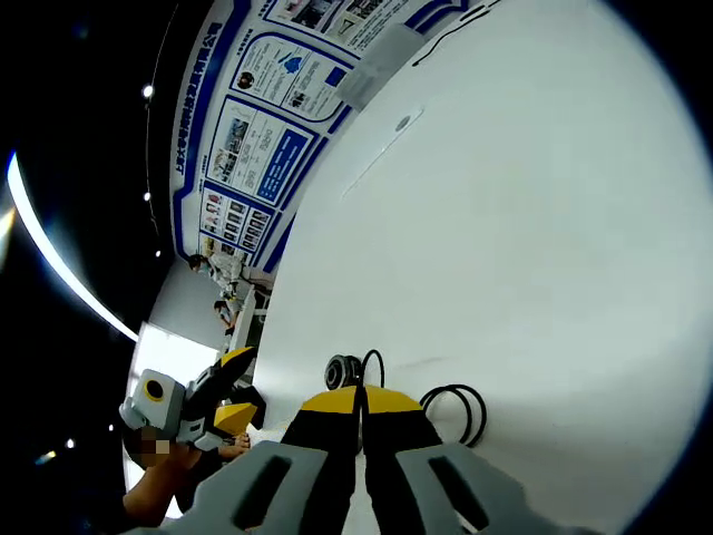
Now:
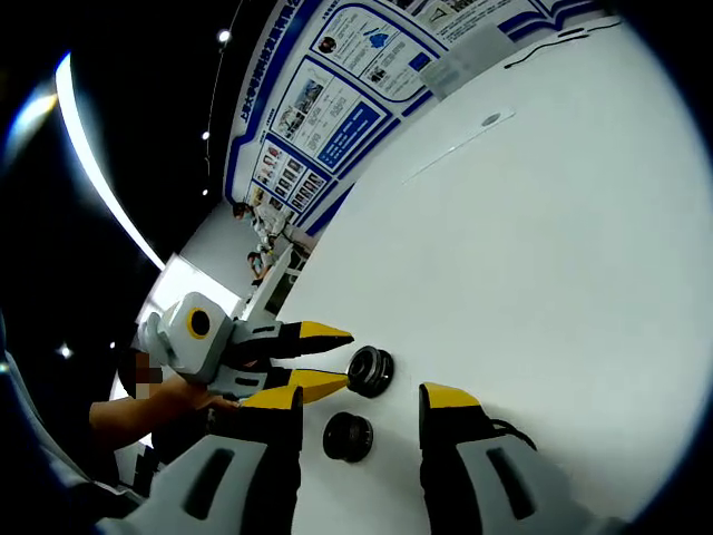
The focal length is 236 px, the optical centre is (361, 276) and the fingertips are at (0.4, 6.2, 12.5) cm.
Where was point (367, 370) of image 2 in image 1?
[339, 376]
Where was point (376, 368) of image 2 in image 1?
[346, 372]
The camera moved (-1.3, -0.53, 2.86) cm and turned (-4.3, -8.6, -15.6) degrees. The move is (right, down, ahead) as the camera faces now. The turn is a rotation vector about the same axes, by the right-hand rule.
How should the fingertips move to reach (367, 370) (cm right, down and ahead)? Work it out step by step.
Match in image 1: (339, 376)
Lens distortion: too large to triangulate
Depth ~ 17.5 cm
Right of the camera ~ 0.5 cm
Down from the camera ~ 7.4 cm
Offset = (right, down, depth) - fingertips = (0.5, 7.4, 17.5) - (0.4, 6.2, 12.5) = (0.1, 1.2, 5.0) cm
Would closing now pinch that exact spot? no
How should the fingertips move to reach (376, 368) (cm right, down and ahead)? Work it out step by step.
Match in image 1: (346, 372)
Lens distortion: small
Corrected for the turn = (346, 372) rotated by (4.3, 8.6, 15.6) degrees = (359, 349)
Disparity in y = 349 - 368 = -19 px
Pixels from centre = 349 - 276 = 73 px
Depth = (focal length * move down - pixels from centre * move ahead) / disparity = (236 * (-0.53) - 73 * 2.86) / (-19) = (-125.08 - 208.78) / (-19) = -333.86 / (-19) = 17.6 cm
Right of the camera ~ 1.2 cm
Down from the camera ~ 7.3 cm
Offset = (right, down, depth) - fingertips = (1.2, 7.3, 17.6) - (0.4, 6.2, 12.5) = (0.8, 1.1, 5.1) cm
Would closing now pinch that exact spot? no
